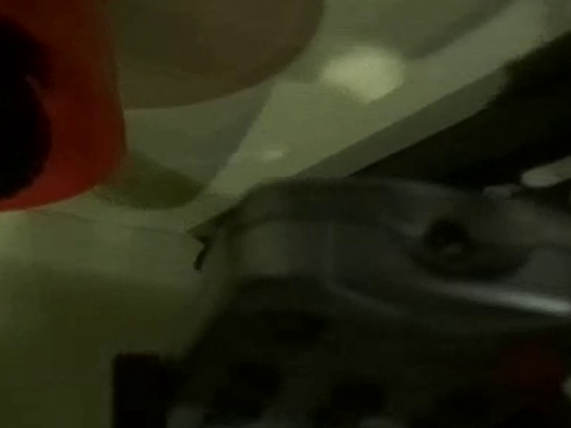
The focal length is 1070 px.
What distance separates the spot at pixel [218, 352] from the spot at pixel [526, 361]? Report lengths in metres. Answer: 0.038
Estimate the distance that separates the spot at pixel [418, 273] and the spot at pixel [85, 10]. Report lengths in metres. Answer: 0.092
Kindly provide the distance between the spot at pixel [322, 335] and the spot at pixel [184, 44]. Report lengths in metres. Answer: 0.152
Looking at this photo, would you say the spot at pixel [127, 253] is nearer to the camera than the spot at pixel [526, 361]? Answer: nope
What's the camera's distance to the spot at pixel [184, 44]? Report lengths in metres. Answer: 0.268
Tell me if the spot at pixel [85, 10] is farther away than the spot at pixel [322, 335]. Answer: yep
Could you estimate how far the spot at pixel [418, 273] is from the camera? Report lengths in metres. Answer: 0.121
